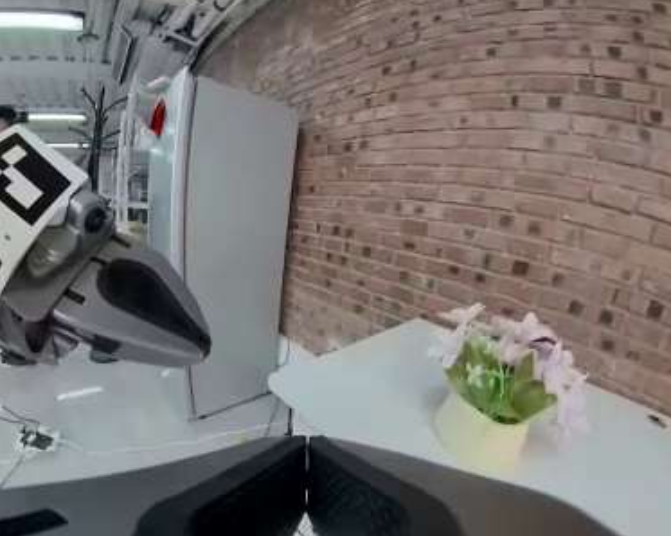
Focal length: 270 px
Operator: Which is the more faraway one, point [465, 96] or point [232, 349]?
Robot: point [232, 349]
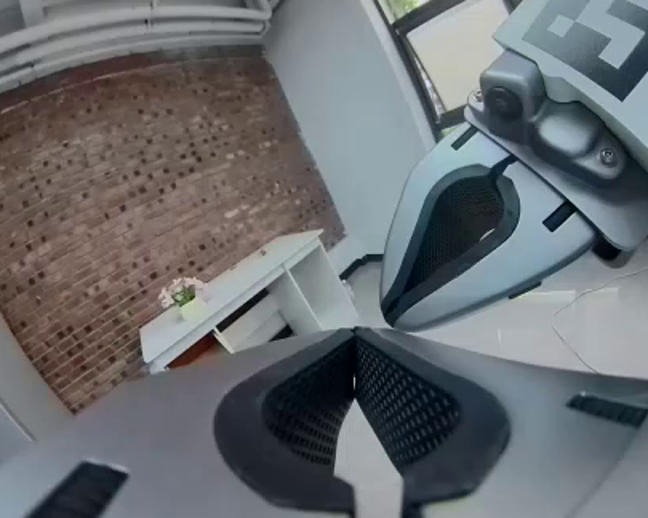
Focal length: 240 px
Operator: Which is the more faraway one, point [324, 207] or point [165, 208]?
Robot: point [324, 207]
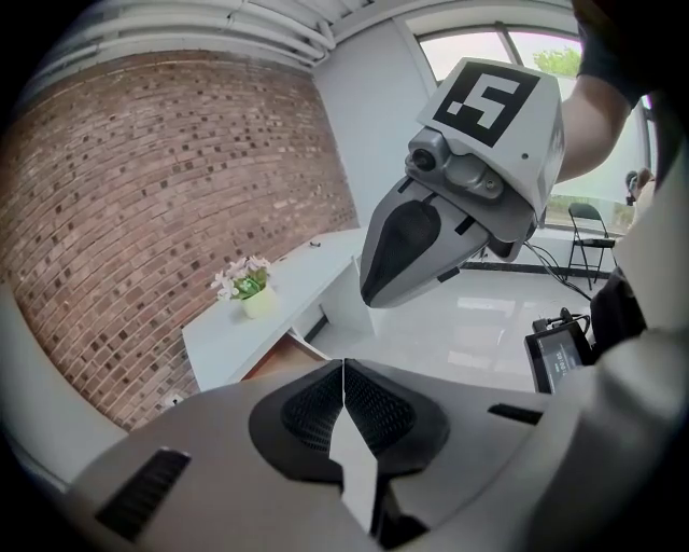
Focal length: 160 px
Operator: Which is the more faraway one, point [425, 248] or point [379, 262]?
Robot: point [379, 262]
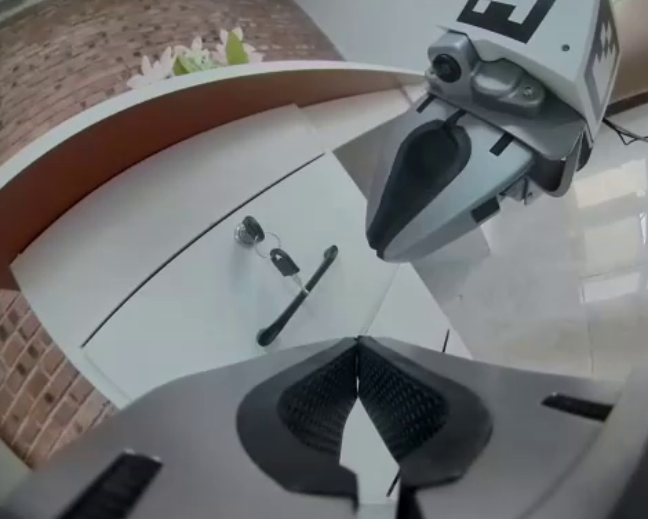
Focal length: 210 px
Operator: Which is the more faraway one, point [488, 344] or point [498, 112]?
Robot: point [488, 344]
